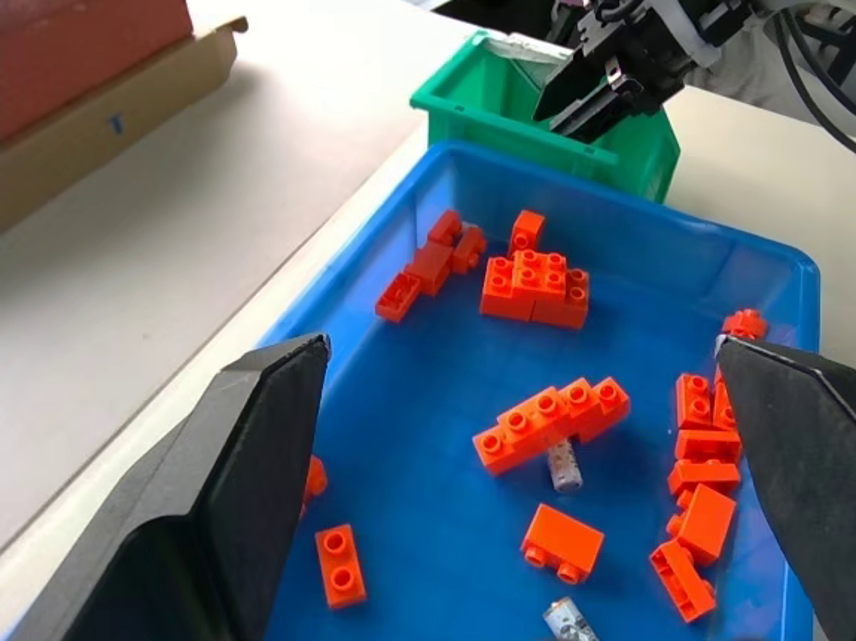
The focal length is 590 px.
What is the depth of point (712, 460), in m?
0.275
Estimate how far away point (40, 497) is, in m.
0.253
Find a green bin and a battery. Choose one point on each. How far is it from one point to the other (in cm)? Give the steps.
Green bin: at (474, 78), depth ≈ 41.1 cm
Battery: at (563, 467), depth ≈ 26.7 cm
Offset across the image ≈ 24.2 cm
Depth offset = 41.1 − 26.7 = 14.4 cm
Total distance = √(offset across the image² + depth offset²) = √(24.2² + 14.4²) = 28.2 cm
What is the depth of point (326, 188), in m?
0.412
